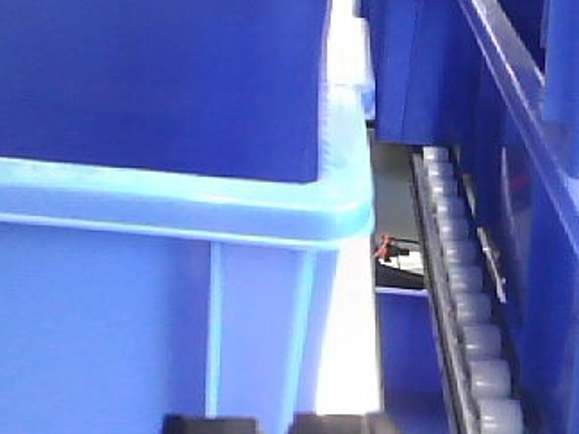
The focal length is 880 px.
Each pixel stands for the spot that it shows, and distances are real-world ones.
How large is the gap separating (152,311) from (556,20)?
0.613 feet

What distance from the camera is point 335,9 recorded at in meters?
0.478

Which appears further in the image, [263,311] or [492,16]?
[492,16]

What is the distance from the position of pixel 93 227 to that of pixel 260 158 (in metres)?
0.330

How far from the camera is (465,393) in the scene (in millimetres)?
507

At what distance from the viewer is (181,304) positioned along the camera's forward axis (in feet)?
0.967

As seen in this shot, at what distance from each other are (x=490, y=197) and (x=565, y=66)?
0.926 ft

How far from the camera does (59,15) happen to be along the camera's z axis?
56.7 cm

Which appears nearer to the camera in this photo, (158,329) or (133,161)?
(158,329)

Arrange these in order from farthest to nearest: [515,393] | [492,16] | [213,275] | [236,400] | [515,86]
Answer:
[492,16] > [515,393] > [515,86] > [236,400] > [213,275]

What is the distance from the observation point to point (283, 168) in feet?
1.964

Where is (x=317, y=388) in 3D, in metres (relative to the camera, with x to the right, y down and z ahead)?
(0.010, 0.064, 0.329)

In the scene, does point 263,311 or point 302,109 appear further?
point 302,109

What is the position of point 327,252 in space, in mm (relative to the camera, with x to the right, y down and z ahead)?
(13, 12, 290)

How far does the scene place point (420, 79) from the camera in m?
0.765

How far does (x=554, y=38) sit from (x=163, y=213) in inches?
6.73

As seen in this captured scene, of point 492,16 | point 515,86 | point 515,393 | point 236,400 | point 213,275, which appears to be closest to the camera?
point 213,275

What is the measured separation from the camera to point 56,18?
56.8 cm

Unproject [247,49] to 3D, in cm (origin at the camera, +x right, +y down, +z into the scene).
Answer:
(-2.7, -10.8, 57.1)

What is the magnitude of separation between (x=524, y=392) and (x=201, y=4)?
30.4 centimetres

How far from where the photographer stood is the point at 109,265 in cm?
28.7

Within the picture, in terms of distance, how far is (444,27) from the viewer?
736 mm

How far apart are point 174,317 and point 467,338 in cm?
29.1
